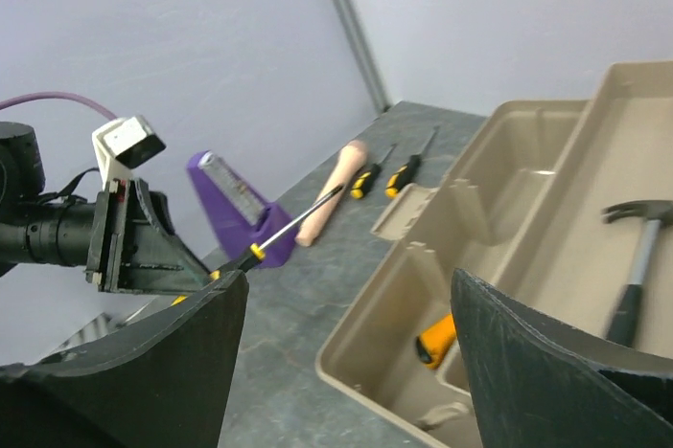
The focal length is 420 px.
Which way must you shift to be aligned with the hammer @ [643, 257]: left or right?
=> Right.
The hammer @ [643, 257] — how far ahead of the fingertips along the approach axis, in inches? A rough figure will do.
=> 4 in.
